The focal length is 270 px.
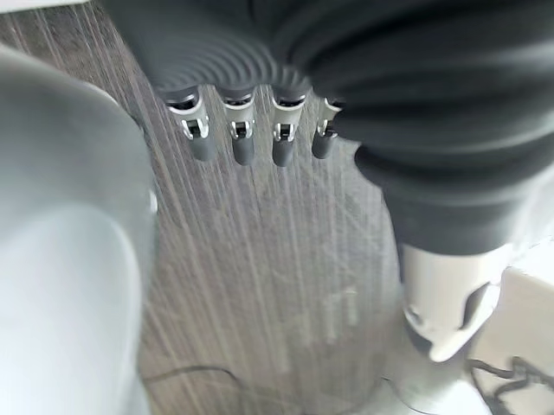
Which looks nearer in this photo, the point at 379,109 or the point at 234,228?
the point at 379,109

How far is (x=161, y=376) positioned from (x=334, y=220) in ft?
2.367

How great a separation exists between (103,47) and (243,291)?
26.50 inches

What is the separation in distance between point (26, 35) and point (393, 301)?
1409mm

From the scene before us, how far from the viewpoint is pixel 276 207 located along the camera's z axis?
2.554 feet

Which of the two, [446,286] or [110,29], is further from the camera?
[110,29]

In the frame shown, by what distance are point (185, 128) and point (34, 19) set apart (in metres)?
0.566

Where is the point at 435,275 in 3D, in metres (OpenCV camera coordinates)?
(0.036, 0.012, 0.063)

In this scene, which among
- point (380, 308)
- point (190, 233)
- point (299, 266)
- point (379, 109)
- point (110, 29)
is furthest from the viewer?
point (380, 308)

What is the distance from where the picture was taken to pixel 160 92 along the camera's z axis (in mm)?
94

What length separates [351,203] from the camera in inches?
35.31

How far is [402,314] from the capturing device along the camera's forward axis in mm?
1323

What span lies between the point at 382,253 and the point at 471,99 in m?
1.101

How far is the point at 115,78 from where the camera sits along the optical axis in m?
0.523

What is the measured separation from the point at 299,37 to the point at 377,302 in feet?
4.144

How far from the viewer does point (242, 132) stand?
0.535ft

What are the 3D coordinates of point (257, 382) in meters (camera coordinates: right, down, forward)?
(-0.094, 0.601, 1.019)

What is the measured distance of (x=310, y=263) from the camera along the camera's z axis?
3.004 feet

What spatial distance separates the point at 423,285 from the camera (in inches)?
2.62

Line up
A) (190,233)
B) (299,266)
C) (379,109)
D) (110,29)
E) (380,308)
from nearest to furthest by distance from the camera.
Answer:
(379,109)
(110,29)
(190,233)
(299,266)
(380,308)

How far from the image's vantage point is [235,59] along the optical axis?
0.219 feet

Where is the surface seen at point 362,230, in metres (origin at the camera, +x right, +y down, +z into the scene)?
(0.288, 0.024, 0.969)

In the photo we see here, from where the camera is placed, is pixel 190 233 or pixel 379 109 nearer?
pixel 379 109
